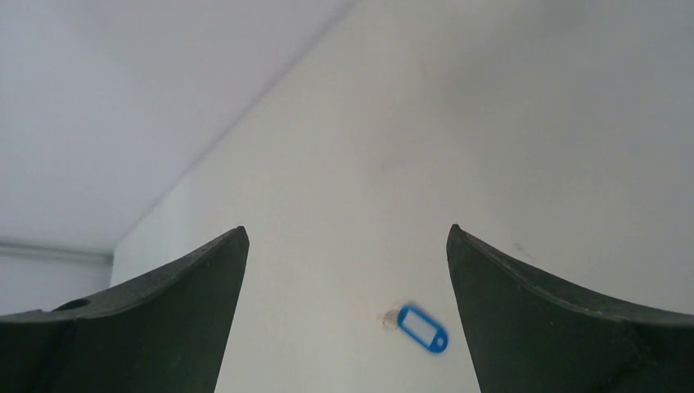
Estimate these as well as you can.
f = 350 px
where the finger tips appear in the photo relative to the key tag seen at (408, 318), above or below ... Above.
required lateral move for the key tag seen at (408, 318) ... Right.
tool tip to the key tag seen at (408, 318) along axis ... 2.7 cm.
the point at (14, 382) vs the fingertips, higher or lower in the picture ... Lower.
